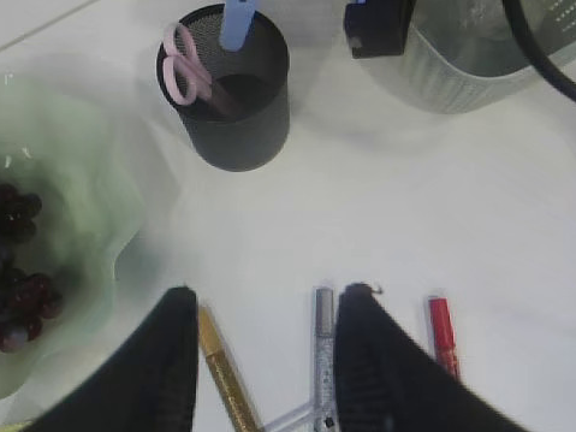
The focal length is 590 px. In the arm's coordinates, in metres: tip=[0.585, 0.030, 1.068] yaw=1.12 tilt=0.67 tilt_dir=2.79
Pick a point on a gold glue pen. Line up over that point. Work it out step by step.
Gold glue pen: pixel (232, 394)
Spot straight below the gripper: (293, 349)
Offset right in the picture ≈ -0.042 m
Offset up in the picture ≈ -0.029 m
Picture right, in the arm's axes = (cos(yaw), sin(yaw)) = (cos(1.12), sin(1.12)) = (0.436, 0.900)
Picture up, in the arm's axes = (-sin(yaw), cos(yaw)) = (-0.900, 0.436)
Move = offset right · picture right + offset up · picture up = -0.042 · (0.436, 0.900) + (-0.029) · (-0.900, 0.436) = (0.008, -0.050) m
Goal = tip + move = (0.585, 0.030) + (0.008, -0.050) = (0.593, -0.020) m
Distance to move = √(0.008² + (-0.050)²) = 0.051 m
Lined up before moving (within 0.02 m)? 0.051 ≥ 0.02, so no
